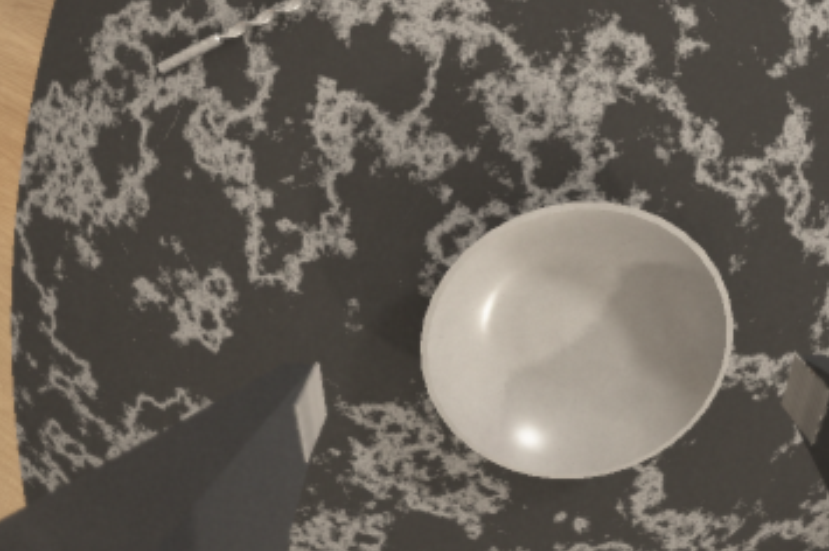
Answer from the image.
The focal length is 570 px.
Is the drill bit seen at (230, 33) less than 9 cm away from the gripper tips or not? no
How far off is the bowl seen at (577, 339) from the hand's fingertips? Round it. 15 cm
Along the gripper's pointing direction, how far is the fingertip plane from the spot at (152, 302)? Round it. 15 cm
